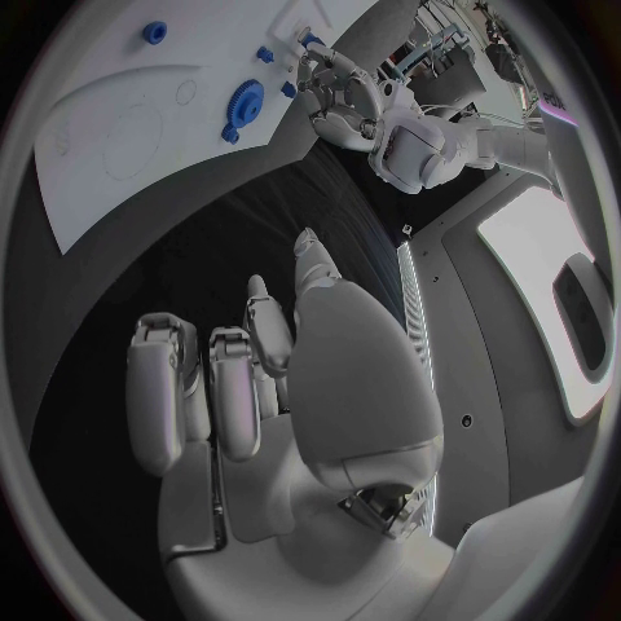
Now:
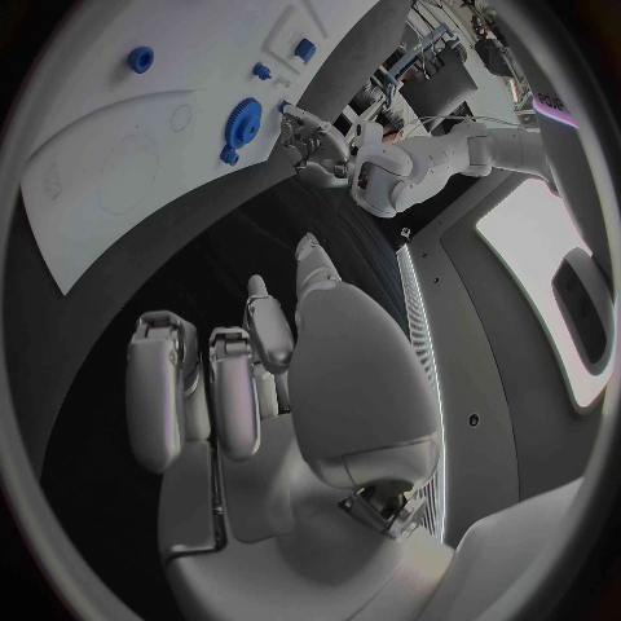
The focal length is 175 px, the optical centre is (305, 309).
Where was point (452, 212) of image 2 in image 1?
[454, 213]
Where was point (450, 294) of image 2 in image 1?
[449, 294]
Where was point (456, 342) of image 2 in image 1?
[452, 342]
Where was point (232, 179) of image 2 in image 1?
[232, 158]
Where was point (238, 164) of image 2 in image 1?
[239, 144]
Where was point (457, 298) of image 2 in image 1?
[455, 298]
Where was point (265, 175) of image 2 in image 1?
[267, 158]
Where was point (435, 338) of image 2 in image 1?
[432, 337]
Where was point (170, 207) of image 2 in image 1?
[171, 180]
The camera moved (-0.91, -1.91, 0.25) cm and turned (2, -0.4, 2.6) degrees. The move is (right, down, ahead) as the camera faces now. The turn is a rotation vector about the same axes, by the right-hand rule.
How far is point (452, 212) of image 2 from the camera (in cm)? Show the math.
Match in image 1: (454, 213)
Lens distortion: too large to triangulate
Depth ≈ 208.3 cm
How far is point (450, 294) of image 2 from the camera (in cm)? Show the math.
Match in image 1: (449, 294)
Lens distortion: too large to triangulate
Depth ≈ 165.1 cm
